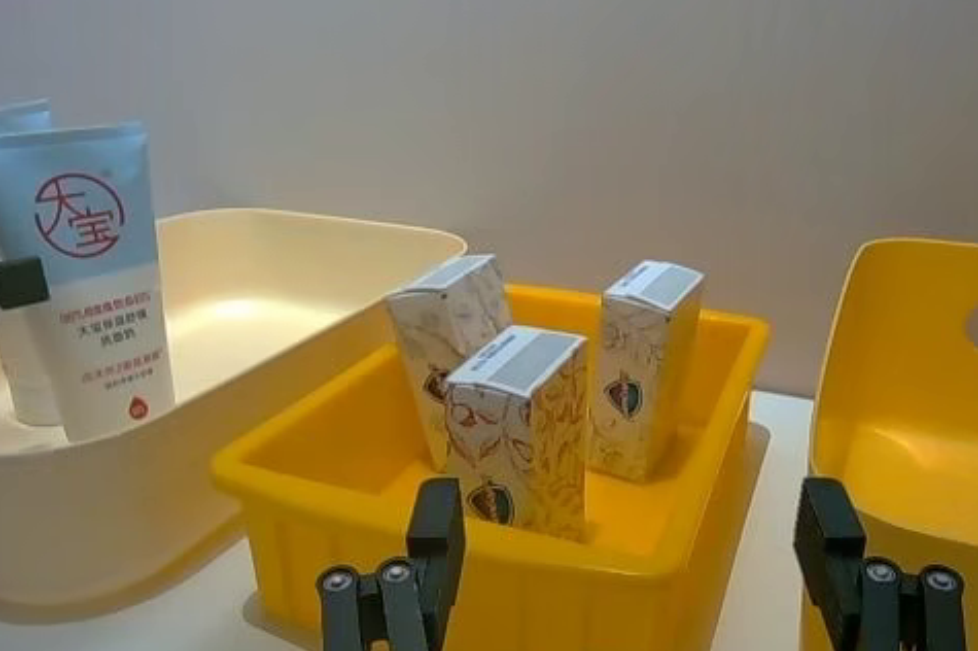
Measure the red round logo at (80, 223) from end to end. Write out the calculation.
Physical span: about 3.7 cm
Endpoints: (80, 174), (80, 256)
Span in pixels = 256 - 174 = 82 px
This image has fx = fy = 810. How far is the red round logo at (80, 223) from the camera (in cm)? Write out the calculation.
Depth = focal length * physical span / span in pixels = 810 * 3.7 / 82 = 36.5 cm
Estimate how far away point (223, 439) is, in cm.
34.9
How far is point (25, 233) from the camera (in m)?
0.347
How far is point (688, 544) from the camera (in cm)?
25.9
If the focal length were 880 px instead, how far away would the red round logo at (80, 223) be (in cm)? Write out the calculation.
Depth = focal length * physical span / span in pixels = 880 * 3.7 / 82 = 39.7 cm
